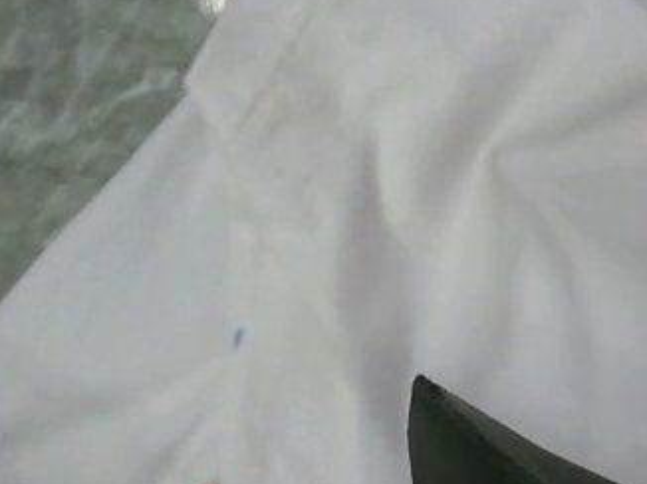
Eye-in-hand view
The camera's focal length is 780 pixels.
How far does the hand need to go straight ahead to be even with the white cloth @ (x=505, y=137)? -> 11.6 cm
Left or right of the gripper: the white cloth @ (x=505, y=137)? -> right
